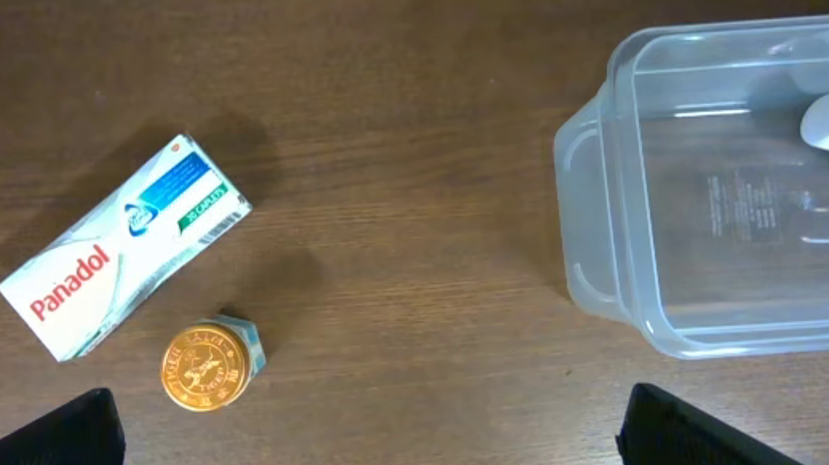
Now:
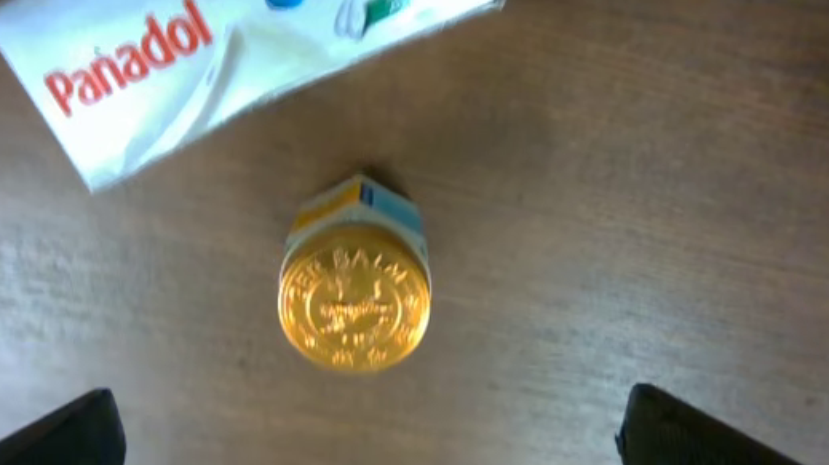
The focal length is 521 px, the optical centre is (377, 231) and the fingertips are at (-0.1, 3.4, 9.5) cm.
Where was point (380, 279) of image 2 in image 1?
[210, 346]
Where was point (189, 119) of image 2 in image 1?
[107, 303]
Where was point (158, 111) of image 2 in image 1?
[90, 303]
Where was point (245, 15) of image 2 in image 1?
[122, 243]
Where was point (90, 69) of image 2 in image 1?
[52, 293]
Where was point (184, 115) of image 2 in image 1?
[104, 302]
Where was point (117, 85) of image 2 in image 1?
[66, 296]
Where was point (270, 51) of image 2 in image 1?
[139, 256]
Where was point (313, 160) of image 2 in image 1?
[190, 316]
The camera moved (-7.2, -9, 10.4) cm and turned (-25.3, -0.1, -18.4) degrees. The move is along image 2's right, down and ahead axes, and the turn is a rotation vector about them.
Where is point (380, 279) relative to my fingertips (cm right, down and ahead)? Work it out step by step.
Match in image 1: (210, 346)
Lens distortion: small
With the camera's turn undone = (210, 346) rotated by (25.3, 0.1, 18.4) degrees = (216, 55)
Disparity in y = 55 - 279 = -224 px
Pixels from centre = 55 - 231 = -176 px
Depth = (focal length * move down - pixels from centre * move ahead) / disparity = (521 * (-9) - (-176) * 10.4) / (-224) = (-4689 - (-1830.4)) / (-224) = -2858.6 / (-224) = 12.8 cm
Right of the camera = (x - centre x) * depth / focal length = (380 - 377) * 12.8 / 521 = 0.1 cm
Down from the camera = (y - centre y) * depth / focal length = (279 - 231) * 12.8 / 521 = 1.2 cm
From the fingertips = (right, down, depth) - fingertips = (0.1, 1.2, 12.8) - (-0.1, 3.4, 9.5) = (0.2, -2.2, 3.3) cm
Is that point where the fingertips would close? no
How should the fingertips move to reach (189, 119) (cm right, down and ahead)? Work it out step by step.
Match in image 1: (107, 303)
Lens distortion: small
With the camera's turn undone = (107, 303) rotated by (25.3, 0.1, 18.4) degrees = (117, -27)
Disparity in y = -27 - 119 = -146 px
Pixels from centre = -27 - 231 = -258 px
Depth = (focal length * move down - pixels from centre * move ahead) / disparity = (521 * (-9) - (-258) * 10.4) / (-146) = (-4689 - (-2683.2)) / (-146) = -2005.8 / (-146) = 13.7 cm
Right of the camera = (x - centre x) * depth / focal length = (189 - 377) * 13.7 / 521 = -4.9 cm
Down from the camera = (y - centre y) * depth / focal length = (119 - 231) * 13.7 / 521 = -2.9 cm
From the fingertips = (right, down, depth) - fingertips = (-4.9, -2.9, 13.7) - (-0.1, 3.4, 9.5) = (-4.8, -6.3, 4.2) cm
Is that point where the fingertips would close? no
